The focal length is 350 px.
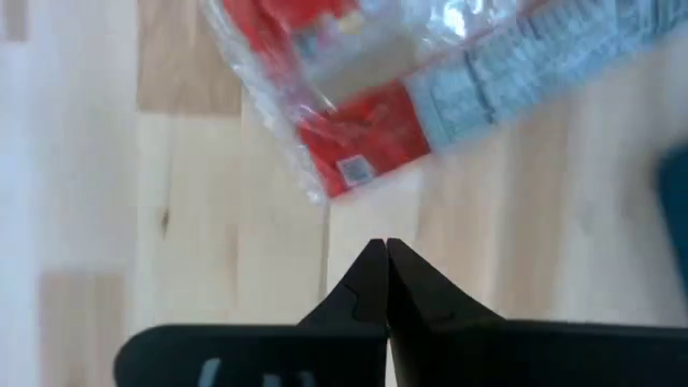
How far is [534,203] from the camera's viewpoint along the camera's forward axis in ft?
0.605

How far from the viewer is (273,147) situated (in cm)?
16.7

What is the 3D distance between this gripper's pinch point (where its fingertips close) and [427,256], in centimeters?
7.8

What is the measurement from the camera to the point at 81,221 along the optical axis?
159mm

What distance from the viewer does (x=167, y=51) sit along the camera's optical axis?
0.517 feet

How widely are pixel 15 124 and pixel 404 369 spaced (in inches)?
7.56

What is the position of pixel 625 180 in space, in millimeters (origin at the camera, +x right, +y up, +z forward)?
(154, 8, 190)

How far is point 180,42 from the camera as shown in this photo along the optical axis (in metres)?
0.158

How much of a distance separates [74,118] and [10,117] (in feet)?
0.086

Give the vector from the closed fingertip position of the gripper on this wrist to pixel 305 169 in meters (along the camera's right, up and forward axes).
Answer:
(-0.031, 0.031, 0.060)

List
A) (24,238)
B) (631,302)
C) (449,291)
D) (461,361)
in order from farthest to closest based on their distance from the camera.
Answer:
(631,302) > (24,238) > (449,291) > (461,361)

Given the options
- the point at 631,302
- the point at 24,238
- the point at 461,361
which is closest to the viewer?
the point at 461,361

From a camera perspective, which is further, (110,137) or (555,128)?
(555,128)

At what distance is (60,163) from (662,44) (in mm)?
312

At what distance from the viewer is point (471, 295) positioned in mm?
184

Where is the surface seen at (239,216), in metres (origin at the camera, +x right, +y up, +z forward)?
(-0.053, -0.010, 0.167)

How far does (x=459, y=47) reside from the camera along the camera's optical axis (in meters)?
0.172

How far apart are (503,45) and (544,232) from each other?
101 mm

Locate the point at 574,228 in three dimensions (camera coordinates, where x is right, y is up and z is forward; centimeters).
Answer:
(12.5, -1.8, 18.8)

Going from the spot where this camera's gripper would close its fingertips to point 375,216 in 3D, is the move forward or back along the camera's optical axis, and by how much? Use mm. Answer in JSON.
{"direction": "forward", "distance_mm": 66}

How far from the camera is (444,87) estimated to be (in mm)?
171

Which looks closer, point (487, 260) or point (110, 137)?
point (110, 137)

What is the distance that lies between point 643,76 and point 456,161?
116 millimetres

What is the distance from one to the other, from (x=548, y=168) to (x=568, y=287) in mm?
68

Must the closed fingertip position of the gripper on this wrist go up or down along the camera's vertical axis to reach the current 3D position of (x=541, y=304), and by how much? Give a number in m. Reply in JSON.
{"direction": "down", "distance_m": 0.042}

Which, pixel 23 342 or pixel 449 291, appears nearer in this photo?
pixel 449 291

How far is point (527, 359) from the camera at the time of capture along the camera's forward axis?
0.033 meters
